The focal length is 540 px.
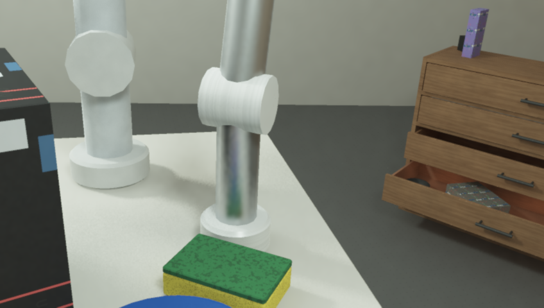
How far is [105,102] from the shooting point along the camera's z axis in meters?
0.65

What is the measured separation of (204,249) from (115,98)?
9.64 inches

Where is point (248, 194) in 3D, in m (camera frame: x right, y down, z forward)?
(-0.023, 0.040, 0.534)

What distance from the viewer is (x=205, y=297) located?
47.2 cm

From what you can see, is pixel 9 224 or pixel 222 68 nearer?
pixel 9 224

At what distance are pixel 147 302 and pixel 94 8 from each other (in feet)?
1.10

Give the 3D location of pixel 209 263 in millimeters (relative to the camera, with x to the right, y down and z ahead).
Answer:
(-57, 99, 489)

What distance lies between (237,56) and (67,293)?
242 millimetres

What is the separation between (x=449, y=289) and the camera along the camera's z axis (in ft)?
5.82

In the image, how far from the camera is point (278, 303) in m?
0.48

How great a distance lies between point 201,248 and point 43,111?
221mm

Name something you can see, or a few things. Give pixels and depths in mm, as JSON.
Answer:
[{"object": "sponge", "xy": [228, 274], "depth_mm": 476}]

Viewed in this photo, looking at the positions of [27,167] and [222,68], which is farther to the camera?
[222,68]

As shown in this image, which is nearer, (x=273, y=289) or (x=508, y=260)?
(x=273, y=289)

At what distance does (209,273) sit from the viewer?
476 millimetres

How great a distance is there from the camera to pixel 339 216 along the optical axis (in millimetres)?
2175

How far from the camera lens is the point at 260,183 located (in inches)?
27.97

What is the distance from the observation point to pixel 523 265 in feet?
6.30
